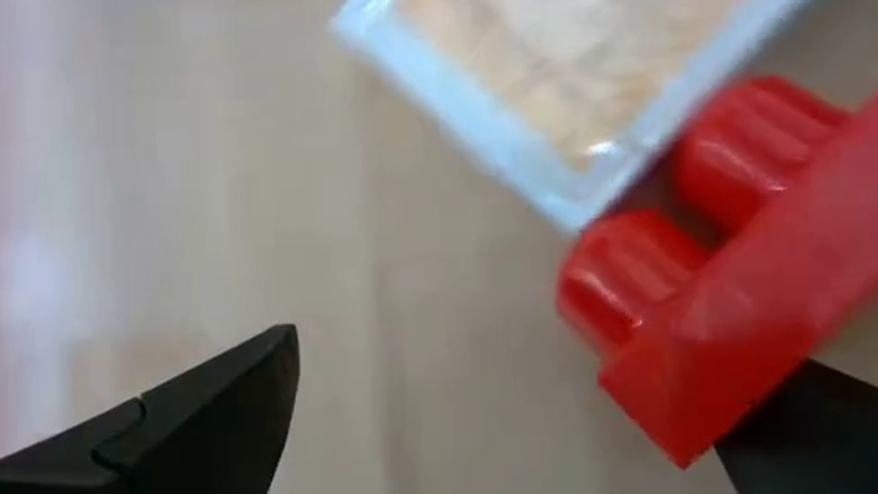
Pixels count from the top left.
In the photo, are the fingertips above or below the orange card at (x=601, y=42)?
below

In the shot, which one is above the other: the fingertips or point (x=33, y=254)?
point (x=33, y=254)

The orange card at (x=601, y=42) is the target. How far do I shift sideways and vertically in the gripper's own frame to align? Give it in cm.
right 1.9 cm and up 5.4 cm

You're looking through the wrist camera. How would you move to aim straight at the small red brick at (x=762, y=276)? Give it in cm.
right 3.1 cm and up 2.7 cm

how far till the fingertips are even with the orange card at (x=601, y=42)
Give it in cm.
1.6 cm

